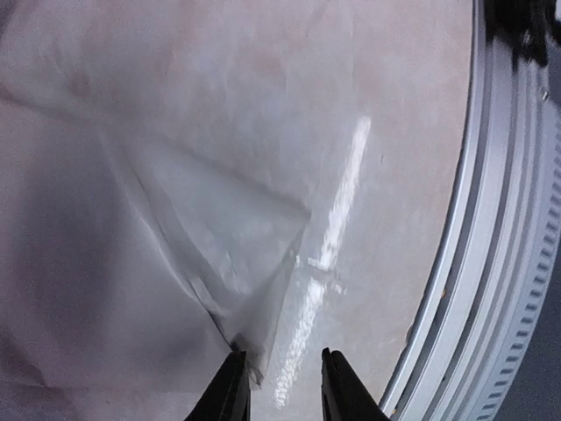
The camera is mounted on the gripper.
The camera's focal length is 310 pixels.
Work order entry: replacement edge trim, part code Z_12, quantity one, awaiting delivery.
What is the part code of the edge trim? Z_12
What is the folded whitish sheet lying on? It is lying on a smooth, shiny, pale surface.
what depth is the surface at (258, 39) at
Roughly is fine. 147 mm
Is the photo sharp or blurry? Somewhat blurry
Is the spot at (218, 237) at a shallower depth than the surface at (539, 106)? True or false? True
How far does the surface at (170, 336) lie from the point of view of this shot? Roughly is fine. 145 mm
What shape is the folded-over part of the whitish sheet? Roughly triangular
